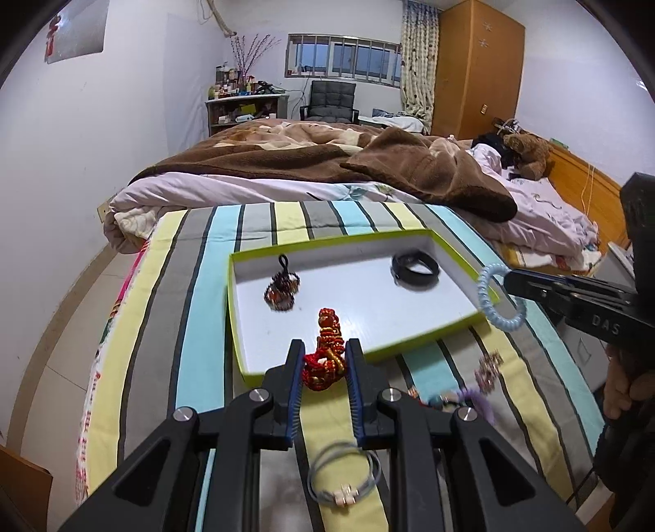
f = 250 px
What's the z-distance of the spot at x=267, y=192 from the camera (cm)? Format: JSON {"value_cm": 55.8}
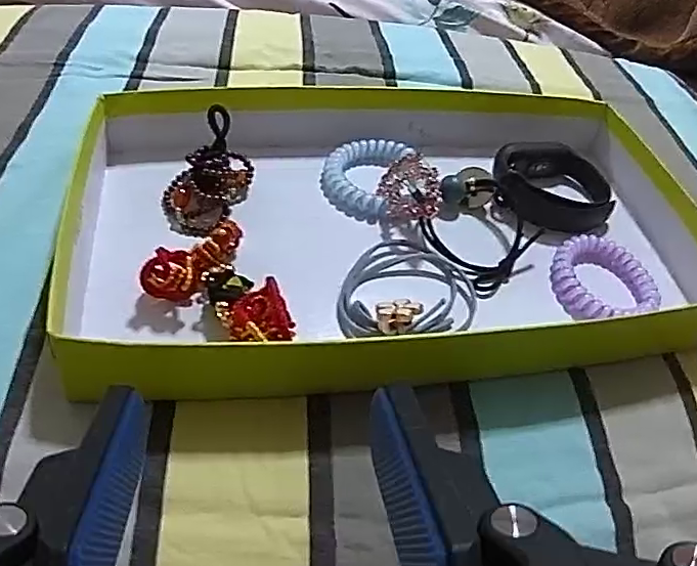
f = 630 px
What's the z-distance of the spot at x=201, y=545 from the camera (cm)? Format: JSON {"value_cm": 17.0}
